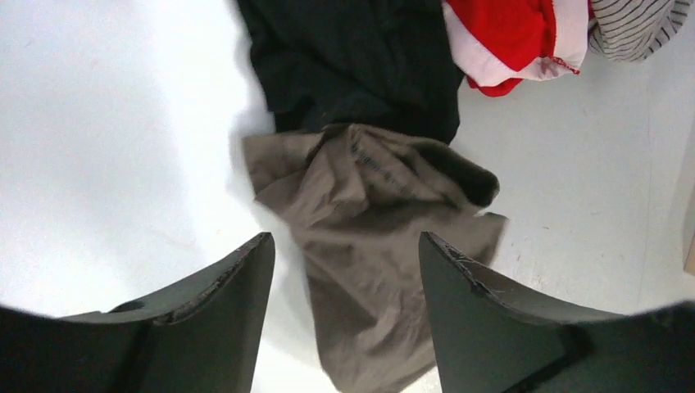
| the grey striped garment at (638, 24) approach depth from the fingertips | 0.147 metres |
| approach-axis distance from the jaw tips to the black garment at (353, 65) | 0.118 metres |
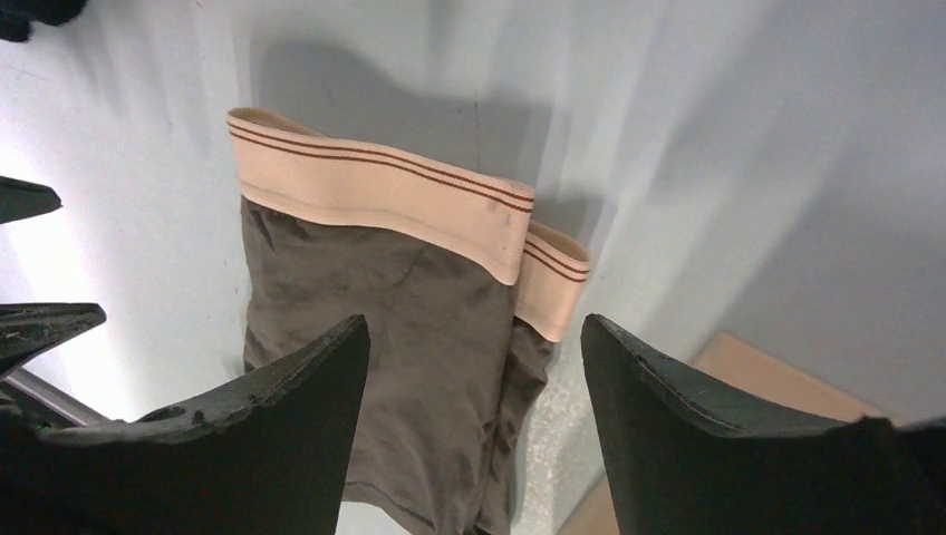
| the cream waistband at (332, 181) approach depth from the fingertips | 0.057 metres |
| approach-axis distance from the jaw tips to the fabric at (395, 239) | 0.051 metres |
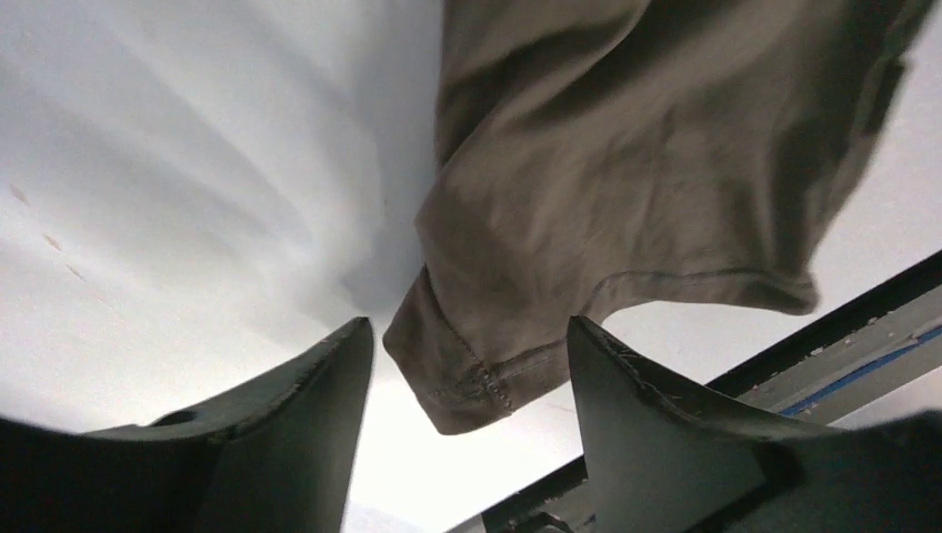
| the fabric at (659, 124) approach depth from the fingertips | 0.053 metres |
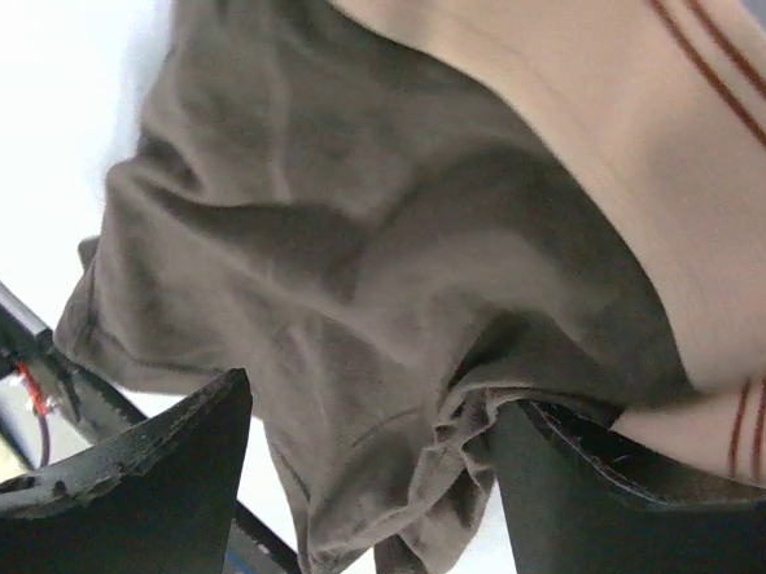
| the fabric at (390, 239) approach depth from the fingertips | 0.016 metres |
